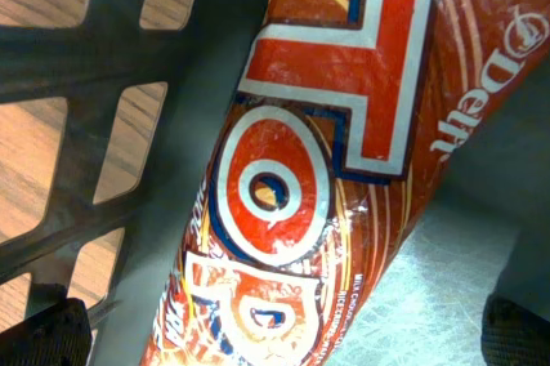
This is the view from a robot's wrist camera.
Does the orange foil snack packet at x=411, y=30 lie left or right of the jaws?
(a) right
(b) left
(a) right
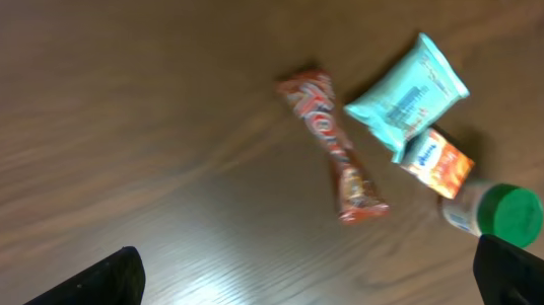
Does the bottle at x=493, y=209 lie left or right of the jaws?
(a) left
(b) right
(b) right
